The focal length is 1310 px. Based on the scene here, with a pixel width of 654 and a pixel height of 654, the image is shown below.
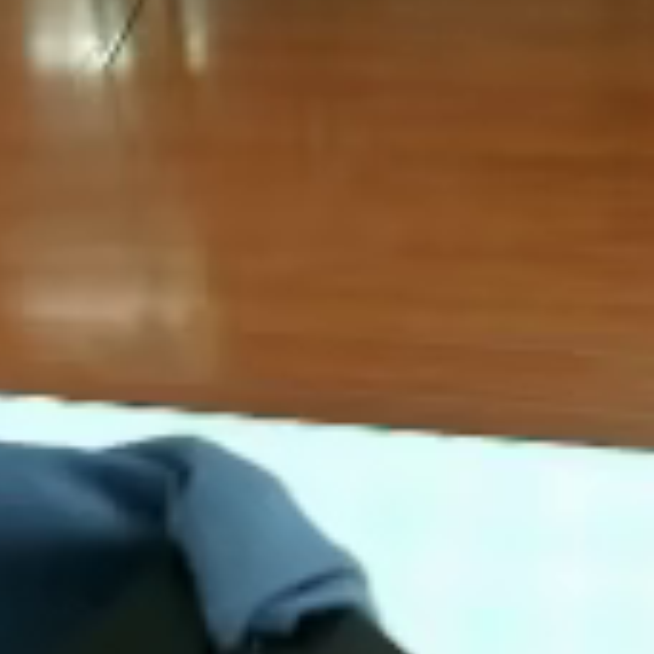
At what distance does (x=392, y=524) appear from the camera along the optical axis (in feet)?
2.854

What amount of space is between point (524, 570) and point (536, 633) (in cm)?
4.4

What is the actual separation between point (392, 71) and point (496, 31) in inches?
8.13

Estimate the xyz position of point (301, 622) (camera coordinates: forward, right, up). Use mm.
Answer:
(155, -3, -35)

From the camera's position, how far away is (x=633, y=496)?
2.879 feet

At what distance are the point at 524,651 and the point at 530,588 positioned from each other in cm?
4.4

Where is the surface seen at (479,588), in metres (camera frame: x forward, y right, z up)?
(0.835, 0.094, -0.163)

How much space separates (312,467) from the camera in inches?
35.58

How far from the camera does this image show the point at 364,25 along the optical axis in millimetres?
2438

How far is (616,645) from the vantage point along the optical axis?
80.6cm

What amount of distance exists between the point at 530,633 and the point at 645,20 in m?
1.775

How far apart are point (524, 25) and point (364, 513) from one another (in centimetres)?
169.6

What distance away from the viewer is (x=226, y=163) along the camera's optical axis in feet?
8.837

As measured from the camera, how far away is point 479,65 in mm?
2467

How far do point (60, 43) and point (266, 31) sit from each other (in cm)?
43.6

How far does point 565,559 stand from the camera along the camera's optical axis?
2.784 feet

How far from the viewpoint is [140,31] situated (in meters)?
2.513

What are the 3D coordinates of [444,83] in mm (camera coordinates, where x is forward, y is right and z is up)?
(2498, 220, 460)
